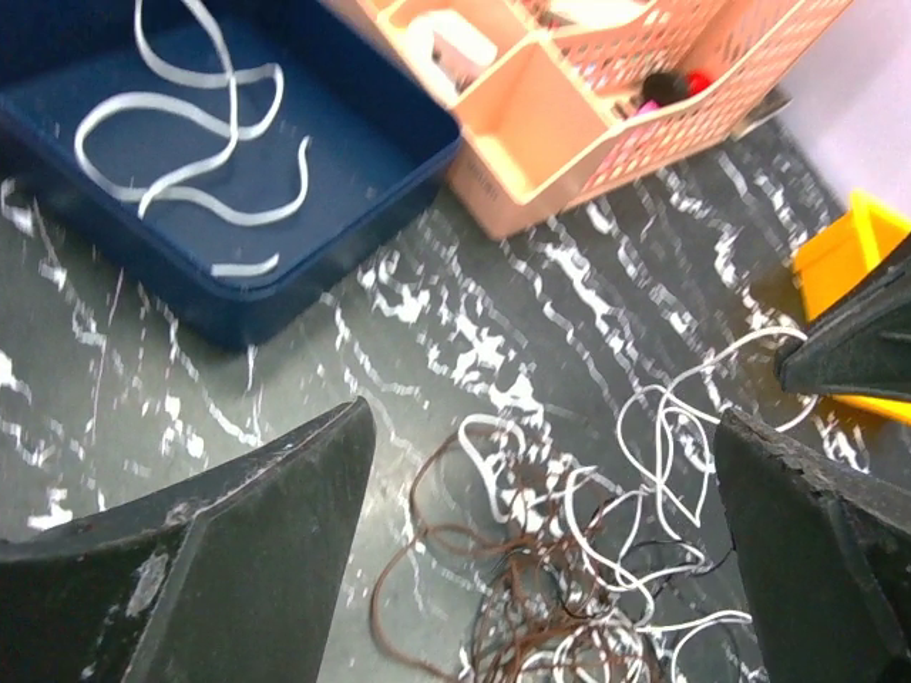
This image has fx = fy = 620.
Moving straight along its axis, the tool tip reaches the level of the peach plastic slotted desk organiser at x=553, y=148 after 30 cm.
